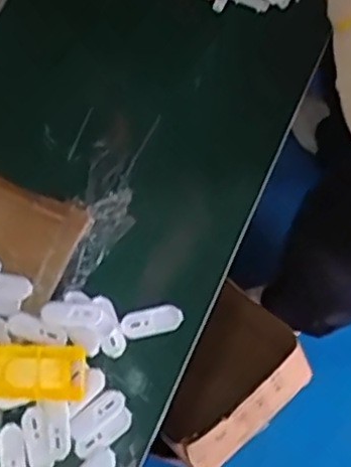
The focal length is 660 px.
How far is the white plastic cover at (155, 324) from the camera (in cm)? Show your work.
Opposite edges: (121, 329), (183, 314)
Actual size ≈ 5.2 cm
Size in pixels = sqrt((183 - 121)^2 + (329 - 314)^2) = 64 px
Depth = focal length * actual size / size in pixels = 660 * 5.2 / 64 = 53.6 cm
